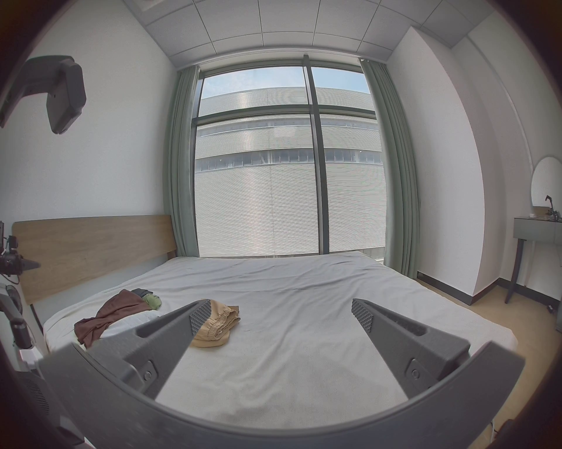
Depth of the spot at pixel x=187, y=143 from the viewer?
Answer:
roughly 137 centimetres
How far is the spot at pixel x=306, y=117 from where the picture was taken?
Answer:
roughly 155 centimetres
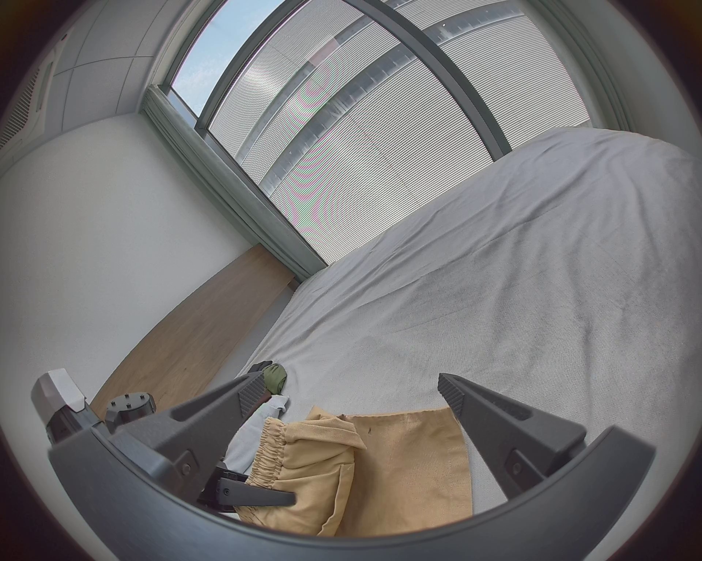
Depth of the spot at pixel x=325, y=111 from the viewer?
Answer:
roughly 91 centimetres
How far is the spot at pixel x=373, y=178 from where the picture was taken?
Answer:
roughly 108 centimetres
